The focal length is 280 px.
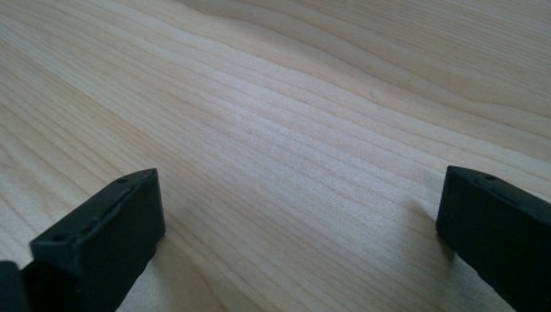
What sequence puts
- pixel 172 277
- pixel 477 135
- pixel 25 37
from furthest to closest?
pixel 25 37, pixel 477 135, pixel 172 277

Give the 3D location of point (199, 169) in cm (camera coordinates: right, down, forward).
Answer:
(-2.8, 0.5, 10.6)

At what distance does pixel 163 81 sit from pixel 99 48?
39 mm

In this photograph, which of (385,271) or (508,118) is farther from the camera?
(508,118)

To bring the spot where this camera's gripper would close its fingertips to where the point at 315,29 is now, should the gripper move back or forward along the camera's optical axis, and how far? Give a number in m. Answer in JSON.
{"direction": "forward", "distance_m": 0.028}

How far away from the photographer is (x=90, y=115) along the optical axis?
116 mm

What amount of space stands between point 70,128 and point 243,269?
90 millimetres

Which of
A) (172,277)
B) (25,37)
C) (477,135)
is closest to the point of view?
(172,277)

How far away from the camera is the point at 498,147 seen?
111mm

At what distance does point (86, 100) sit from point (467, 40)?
17.9cm

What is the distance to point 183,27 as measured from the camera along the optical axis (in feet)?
0.460

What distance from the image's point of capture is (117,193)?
68 millimetres

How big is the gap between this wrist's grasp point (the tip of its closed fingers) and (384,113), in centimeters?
4.6

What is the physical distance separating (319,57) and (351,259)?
8.9 centimetres

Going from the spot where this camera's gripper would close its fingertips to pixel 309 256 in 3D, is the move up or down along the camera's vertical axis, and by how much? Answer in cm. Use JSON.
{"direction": "down", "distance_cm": 2.4}

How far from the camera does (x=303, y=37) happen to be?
0.453 feet

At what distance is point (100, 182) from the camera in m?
0.103

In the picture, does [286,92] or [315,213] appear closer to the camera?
[315,213]

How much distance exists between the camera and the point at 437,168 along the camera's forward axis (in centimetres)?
10.7

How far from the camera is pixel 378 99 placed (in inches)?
4.77

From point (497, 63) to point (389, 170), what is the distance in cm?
8.2

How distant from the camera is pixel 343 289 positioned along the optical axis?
0.287ft

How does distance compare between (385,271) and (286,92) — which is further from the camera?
(286,92)

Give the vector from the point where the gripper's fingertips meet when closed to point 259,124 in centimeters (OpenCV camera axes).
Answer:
(-1.5, -2.1, 0.2)

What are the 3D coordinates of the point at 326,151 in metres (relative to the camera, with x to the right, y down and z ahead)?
(0.020, -0.002, 0.110)

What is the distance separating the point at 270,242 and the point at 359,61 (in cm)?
9.1

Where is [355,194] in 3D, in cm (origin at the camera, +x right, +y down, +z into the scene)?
(2.9, 1.4, 10.2)
